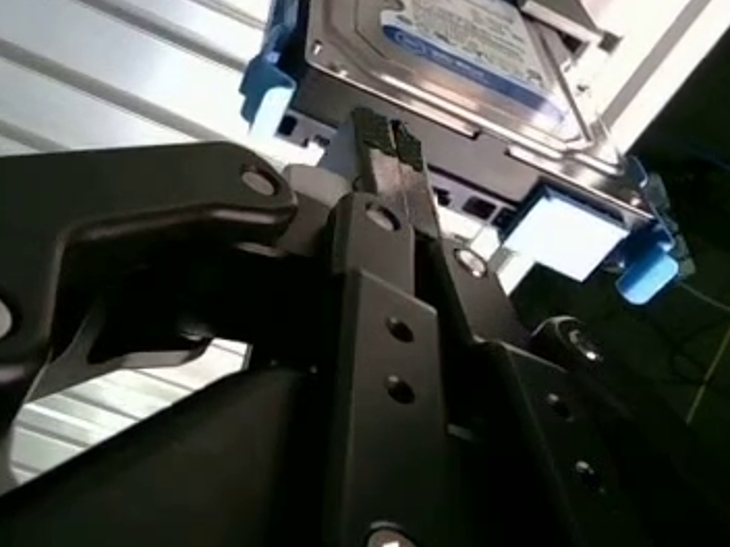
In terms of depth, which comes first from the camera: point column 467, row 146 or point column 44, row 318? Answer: Looks like point column 44, row 318.
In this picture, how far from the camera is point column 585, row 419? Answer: About 9.7 centimeters from the camera.
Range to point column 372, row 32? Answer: The camera is 21.4 centimeters from point column 372, row 32.
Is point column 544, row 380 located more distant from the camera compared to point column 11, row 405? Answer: yes
